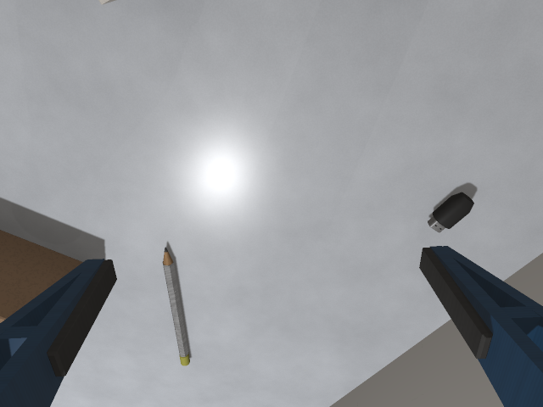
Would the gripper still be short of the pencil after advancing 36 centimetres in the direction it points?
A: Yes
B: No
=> B
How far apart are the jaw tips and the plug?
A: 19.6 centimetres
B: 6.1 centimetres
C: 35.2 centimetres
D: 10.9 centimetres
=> A
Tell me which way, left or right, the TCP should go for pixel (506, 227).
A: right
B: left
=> A
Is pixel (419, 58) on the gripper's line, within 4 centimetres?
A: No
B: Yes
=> A
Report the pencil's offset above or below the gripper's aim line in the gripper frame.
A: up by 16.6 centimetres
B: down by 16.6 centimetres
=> B
